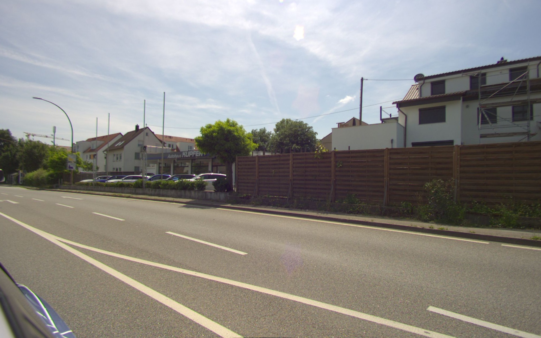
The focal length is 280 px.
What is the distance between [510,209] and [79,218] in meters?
12.9

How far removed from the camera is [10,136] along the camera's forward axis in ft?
245

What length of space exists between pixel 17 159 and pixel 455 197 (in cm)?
8630

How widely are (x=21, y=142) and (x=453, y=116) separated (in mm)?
89068

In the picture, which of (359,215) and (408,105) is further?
(408,105)

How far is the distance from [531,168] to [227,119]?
12282mm

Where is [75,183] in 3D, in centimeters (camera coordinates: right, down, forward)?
(-2062, 167, 3042)

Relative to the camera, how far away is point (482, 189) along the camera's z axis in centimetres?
746

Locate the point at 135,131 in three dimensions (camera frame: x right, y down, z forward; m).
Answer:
(-28.50, -7.80, 61.10)

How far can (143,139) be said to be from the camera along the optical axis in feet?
194

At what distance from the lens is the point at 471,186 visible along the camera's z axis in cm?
765

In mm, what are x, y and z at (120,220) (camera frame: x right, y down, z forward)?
(-4908, 1698, 9449)

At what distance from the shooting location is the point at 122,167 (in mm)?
56327

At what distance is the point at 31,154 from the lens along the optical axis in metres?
59.1

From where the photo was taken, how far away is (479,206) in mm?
7464

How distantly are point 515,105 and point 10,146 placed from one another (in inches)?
3598

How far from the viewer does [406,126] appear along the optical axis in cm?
2169

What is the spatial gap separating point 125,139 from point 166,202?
178ft

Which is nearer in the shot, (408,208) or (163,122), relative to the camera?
(408,208)

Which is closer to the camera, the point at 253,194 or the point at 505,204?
the point at 505,204

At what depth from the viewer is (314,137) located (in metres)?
52.3

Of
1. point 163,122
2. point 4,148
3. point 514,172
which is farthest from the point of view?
point 4,148

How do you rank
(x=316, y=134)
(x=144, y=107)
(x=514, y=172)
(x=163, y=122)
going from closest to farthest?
(x=514, y=172)
(x=163, y=122)
(x=144, y=107)
(x=316, y=134)
